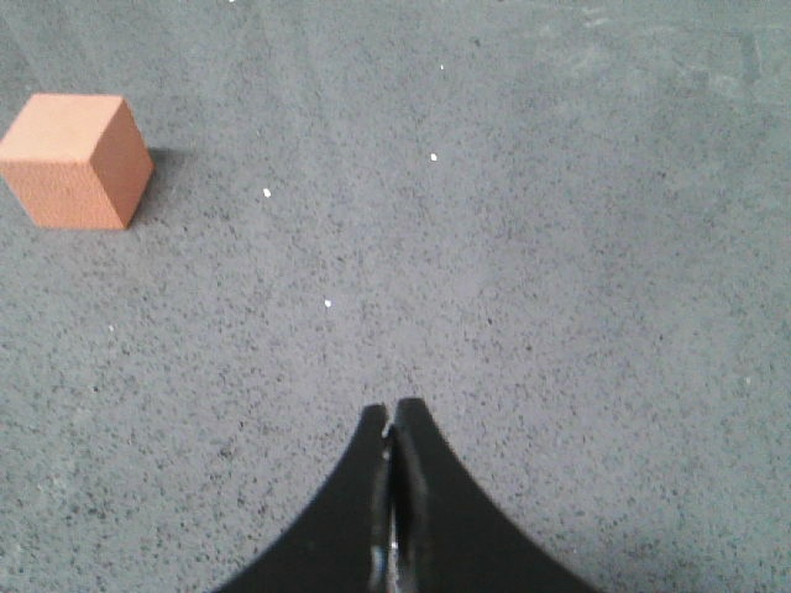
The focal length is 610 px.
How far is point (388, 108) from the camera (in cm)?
47.2
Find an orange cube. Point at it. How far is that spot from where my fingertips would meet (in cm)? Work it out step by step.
Where the fingertips would meet: pixel (407, 449), depth ~ 11.7 cm
Orange cube: pixel (76, 161), depth ~ 35.0 cm
Ahead = object depth - fingertip depth = 35.0 - 11.7 = 23.3 cm
Right of the fingertips ~ -18.3 cm
Down from the fingertips ~ -10.1 cm
Straight-line distance = sqrt(ahead**2 + right**2 + down**2) = sqrt(23.3**2 + (-18.3)**2 + (-10.1)**2) = 31.3 cm
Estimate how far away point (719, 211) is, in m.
0.399
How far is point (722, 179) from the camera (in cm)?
41.7
